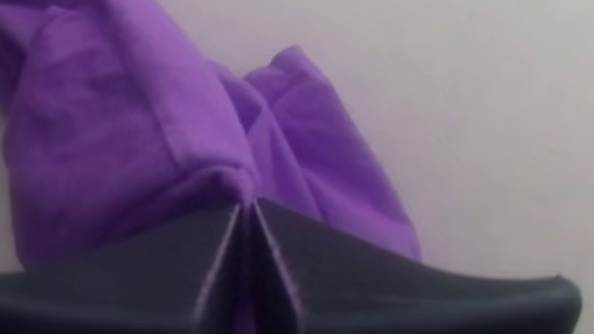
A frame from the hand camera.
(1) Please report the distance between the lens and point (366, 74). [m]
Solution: 0.254 meters
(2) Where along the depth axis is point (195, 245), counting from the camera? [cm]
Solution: 6.8 centimeters
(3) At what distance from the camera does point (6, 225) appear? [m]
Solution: 0.294 meters
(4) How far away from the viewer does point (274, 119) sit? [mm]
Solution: 219 millimeters
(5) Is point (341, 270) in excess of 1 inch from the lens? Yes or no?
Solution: Yes
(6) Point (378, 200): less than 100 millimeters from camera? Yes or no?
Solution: No
